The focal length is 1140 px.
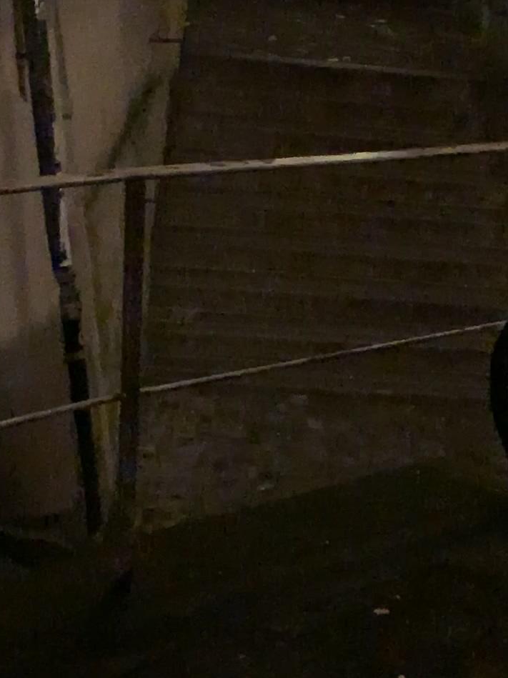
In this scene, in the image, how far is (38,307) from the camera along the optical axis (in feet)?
13.8

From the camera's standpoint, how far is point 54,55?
395 centimetres

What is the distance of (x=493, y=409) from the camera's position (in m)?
2.67

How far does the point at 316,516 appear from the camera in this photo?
2729 mm

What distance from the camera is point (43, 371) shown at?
14.0 feet

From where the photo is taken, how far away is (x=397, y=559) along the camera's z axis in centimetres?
257

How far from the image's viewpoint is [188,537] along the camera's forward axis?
2.60 m
